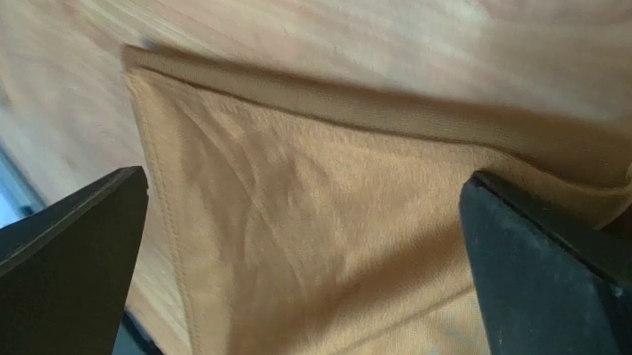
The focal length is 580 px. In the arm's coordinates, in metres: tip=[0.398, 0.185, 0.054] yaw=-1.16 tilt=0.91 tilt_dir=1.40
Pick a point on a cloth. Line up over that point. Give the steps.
Cloth: pixel (311, 172)
Where the gripper would land: (391, 135)
Gap right in the picture ≈ -0.039 m
Gap up in the picture ≈ -0.031 m
Picture right, in the arm's axes = (cos(yaw), sin(yaw)) = (cos(-1.16), sin(-1.16)) = (0.399, -0.917)
Picture up, in the arm's axes = (-sin(yaw), cos(yaw)) = (0.917, 0.399)
Move = gap right × picture right + gap up × picture up = -0.039 × (0.399, -0.917) + (-0.031) × (0.917, 0.399) = (-0.044, 0.023) m
Target = tip + move = (0.398, 0.185) + (-0.044, 0.023) = (0.354, 0.208) m
Distance to move = √((-0.044)² + 0.023²) = 0.050 m
Lined up before the move (within 0.02 m)? 0.050 ≥ 0.02, so no
